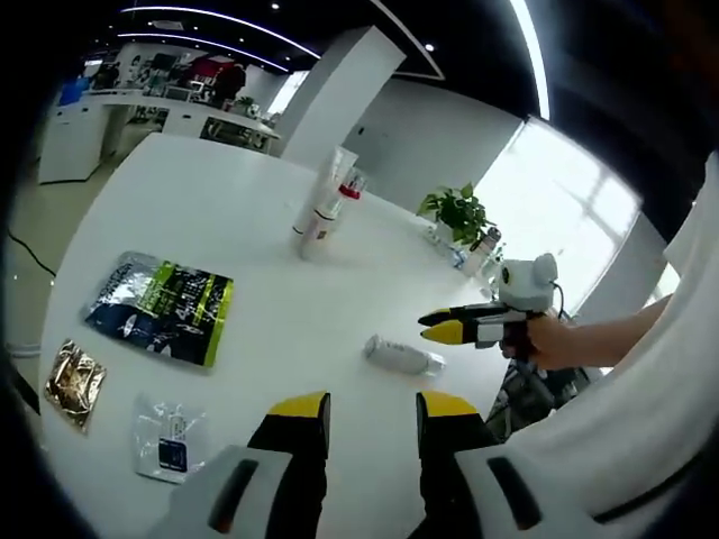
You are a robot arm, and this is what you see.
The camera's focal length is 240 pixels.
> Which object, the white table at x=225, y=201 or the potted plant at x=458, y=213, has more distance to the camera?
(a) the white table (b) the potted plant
b
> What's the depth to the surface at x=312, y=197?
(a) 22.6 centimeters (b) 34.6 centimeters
b
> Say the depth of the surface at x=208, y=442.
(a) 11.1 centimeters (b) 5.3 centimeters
a
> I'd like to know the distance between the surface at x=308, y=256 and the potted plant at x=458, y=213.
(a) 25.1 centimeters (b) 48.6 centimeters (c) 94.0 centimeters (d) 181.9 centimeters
c
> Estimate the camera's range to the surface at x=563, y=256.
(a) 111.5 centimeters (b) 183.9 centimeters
b
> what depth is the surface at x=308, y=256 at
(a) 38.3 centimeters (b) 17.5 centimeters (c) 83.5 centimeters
a
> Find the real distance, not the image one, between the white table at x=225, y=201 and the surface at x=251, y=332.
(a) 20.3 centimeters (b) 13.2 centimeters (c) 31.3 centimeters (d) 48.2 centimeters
c
